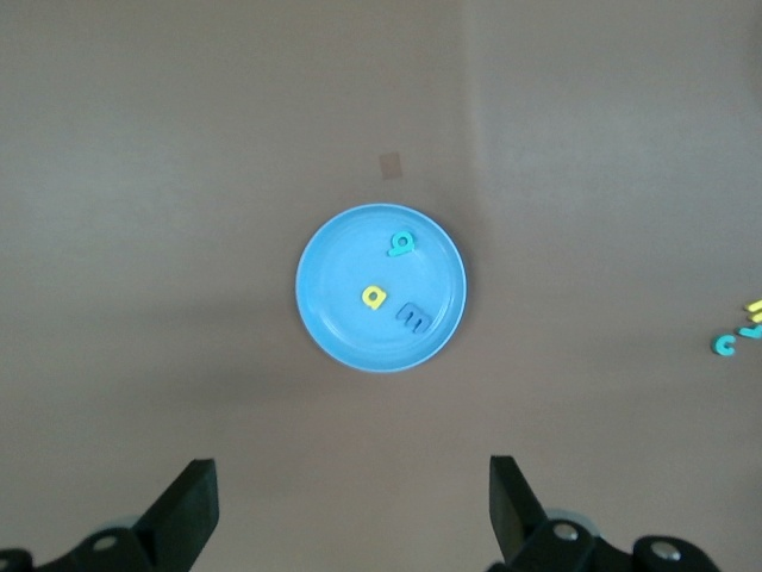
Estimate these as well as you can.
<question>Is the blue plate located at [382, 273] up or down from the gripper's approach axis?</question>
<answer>Up</answer>
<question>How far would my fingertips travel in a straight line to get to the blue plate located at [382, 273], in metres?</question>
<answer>Approx. 0.396 m</answer>
